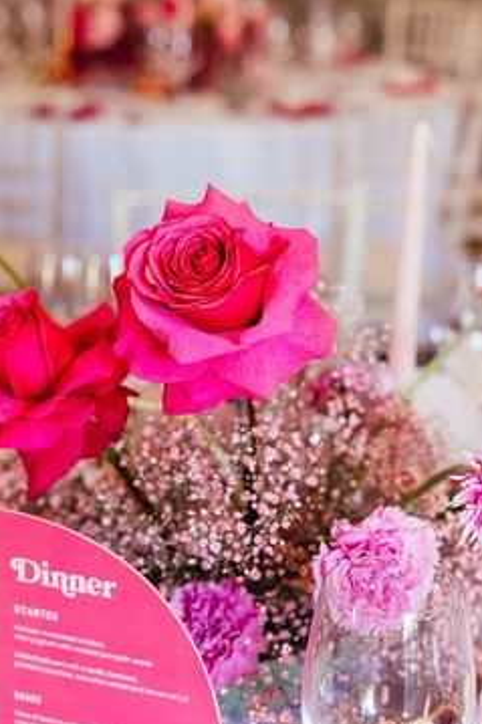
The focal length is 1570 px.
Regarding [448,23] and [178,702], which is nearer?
[178,702]

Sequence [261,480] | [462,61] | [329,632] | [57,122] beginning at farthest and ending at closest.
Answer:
[462,61] → [57,122] → [261,480] → [329,632]

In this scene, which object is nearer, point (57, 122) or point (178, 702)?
point (178, 702)

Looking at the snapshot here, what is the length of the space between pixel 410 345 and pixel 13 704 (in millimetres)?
466

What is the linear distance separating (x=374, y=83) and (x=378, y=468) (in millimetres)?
3528

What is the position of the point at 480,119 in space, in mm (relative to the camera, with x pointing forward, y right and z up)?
(4039, 617, 623)

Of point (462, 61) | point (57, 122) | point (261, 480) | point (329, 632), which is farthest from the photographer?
point (462, 61)

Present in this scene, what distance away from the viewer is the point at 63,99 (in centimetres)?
414

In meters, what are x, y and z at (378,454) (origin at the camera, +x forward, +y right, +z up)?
(1.15, 0.10, -0.07)

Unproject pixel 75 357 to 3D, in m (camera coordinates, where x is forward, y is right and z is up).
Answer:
(1.04, -0.11, 0.00)

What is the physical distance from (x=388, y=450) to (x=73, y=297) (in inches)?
38.2

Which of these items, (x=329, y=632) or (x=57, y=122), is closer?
(x=329, y=632)

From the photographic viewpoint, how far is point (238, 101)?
4.11 m

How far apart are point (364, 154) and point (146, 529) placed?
3.01 metres

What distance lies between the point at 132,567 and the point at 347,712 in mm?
187

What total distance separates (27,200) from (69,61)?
2.07 feet

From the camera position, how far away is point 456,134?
4.38 metres

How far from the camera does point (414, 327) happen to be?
52.0 inches

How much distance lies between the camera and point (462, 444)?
1.48 metres

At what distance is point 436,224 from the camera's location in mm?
4171

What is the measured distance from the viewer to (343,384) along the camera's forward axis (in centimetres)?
120

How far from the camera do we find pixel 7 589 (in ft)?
3.42

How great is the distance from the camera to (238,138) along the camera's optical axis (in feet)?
12.6
